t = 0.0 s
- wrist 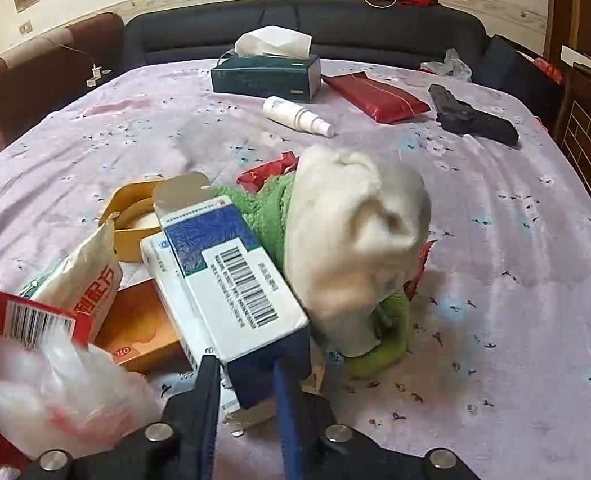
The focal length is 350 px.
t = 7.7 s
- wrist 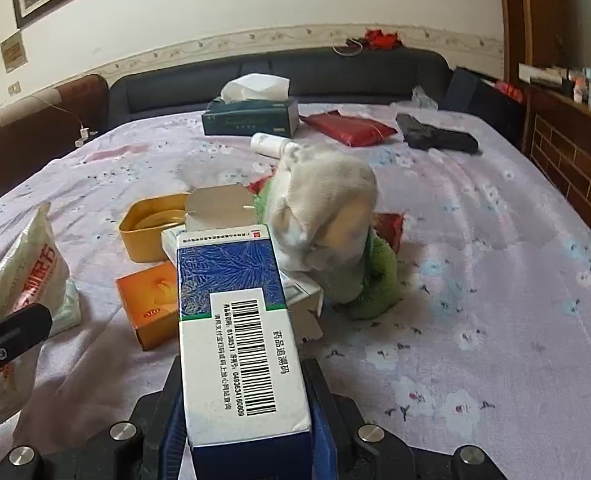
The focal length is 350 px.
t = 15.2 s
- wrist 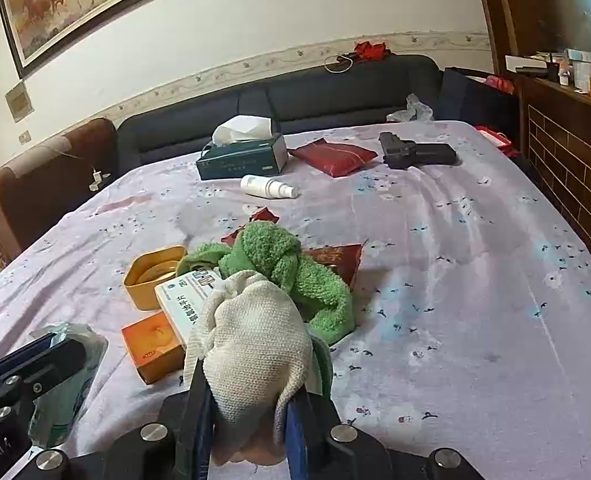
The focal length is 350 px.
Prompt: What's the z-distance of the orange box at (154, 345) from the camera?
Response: ~9.1 in

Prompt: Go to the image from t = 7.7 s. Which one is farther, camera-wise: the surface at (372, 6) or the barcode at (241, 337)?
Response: the surface at (372, 6)

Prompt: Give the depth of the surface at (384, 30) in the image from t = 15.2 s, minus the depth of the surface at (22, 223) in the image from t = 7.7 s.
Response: 45.1 in

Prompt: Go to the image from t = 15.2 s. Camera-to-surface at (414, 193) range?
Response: ~16.5 in

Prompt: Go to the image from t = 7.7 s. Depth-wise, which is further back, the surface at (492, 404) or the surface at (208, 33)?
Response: the surface at (208, 33)

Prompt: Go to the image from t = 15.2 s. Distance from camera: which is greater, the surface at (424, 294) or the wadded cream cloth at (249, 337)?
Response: the surface at (424, 294)

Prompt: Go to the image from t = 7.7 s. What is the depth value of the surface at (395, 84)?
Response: ~55.1 in

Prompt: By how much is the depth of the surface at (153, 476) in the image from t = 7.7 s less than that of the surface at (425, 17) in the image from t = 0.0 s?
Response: 44.0 in

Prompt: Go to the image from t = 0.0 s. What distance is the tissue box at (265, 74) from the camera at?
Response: ~17.3 in

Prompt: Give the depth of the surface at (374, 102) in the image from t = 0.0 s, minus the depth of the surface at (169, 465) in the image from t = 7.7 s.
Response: 14.0 in

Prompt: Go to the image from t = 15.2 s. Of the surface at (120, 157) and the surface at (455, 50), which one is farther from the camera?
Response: the surface at (120, 157)

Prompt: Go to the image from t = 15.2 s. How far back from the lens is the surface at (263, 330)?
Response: ~4.0 in

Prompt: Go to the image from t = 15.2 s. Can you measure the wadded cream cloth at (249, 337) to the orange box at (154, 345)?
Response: ~6.6 in

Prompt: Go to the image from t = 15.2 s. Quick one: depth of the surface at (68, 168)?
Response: ~63.1 in

